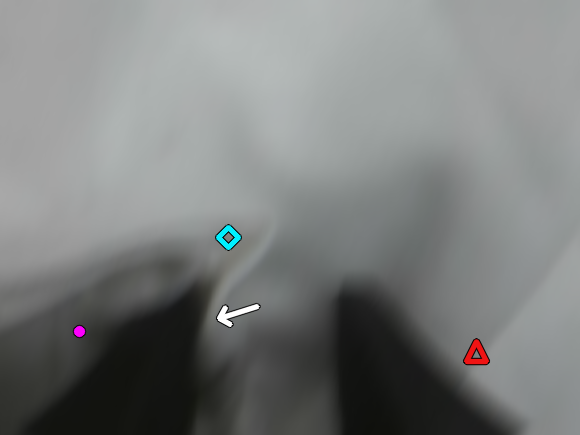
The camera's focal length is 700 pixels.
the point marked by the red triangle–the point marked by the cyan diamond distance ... 2 in.
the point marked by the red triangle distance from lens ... 5 in.
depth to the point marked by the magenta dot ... 5 in.
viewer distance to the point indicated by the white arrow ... 5 in.
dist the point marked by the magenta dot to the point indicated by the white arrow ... 1 in.
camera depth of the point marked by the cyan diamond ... 5 in.
